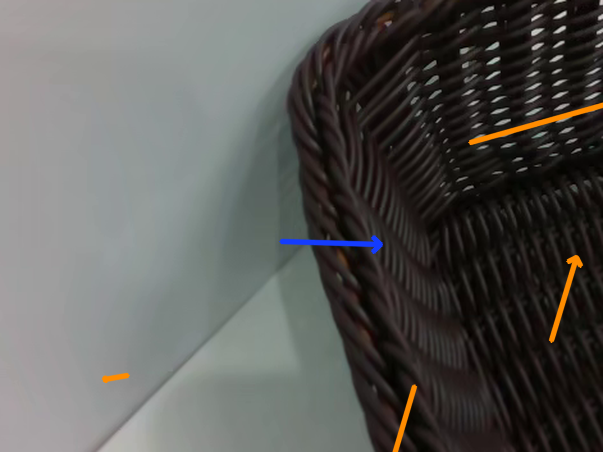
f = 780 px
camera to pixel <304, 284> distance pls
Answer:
38.1 centimeters
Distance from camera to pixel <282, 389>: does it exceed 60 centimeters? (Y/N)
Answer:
N
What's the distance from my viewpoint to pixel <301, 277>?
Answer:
38.2 centimeters
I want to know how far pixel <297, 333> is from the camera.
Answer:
37.6 centimeters
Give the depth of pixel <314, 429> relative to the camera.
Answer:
36.7 centimeters
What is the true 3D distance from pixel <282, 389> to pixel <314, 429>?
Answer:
2.4 centimeters
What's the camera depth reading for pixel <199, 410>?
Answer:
36.5 centimeters
